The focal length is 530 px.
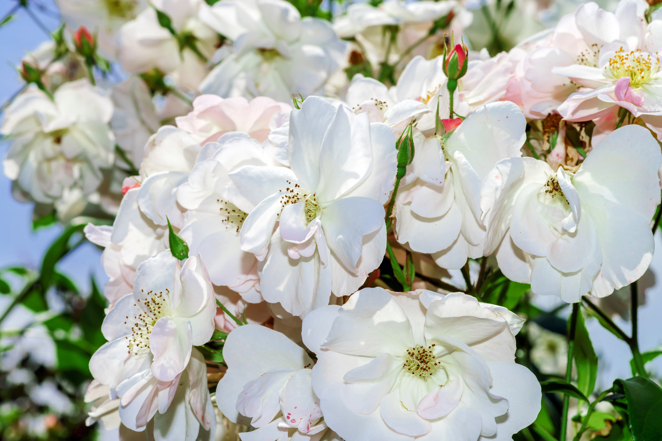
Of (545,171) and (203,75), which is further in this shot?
(203,75)

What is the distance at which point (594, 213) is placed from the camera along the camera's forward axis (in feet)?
0.99

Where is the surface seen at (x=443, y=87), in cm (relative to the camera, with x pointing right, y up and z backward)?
(7, 9, -34)

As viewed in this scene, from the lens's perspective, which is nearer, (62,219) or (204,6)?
(204,6)

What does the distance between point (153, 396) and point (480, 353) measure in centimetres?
18

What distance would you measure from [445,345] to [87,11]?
0.70 metres

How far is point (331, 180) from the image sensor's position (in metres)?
0.29

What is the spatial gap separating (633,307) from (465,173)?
0.18 m

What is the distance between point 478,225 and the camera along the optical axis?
0.31 metres

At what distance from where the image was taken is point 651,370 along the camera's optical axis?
2.29 feet

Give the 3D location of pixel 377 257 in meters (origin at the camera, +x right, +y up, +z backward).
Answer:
(0.02, -0.02, -0.28)

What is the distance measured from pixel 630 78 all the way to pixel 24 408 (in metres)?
2.45

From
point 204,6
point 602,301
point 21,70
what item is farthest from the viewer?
point 21,70

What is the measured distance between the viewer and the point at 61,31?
2.75 ft

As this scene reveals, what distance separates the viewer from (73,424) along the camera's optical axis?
2.01 m

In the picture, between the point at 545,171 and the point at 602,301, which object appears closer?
the point at 545,171

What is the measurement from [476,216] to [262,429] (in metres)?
0.17

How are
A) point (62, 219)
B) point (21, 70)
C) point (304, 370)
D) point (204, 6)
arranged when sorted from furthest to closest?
point (62, 219) → point (21, 70) → point (204, 6) → point (304, 370)

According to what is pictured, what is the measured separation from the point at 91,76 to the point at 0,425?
6.39 ft

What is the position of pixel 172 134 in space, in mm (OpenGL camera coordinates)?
(-115, 63, -385)

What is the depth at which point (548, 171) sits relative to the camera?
1.01 ft

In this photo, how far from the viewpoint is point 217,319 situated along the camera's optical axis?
0.35 meters

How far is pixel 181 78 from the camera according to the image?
2.26 feet
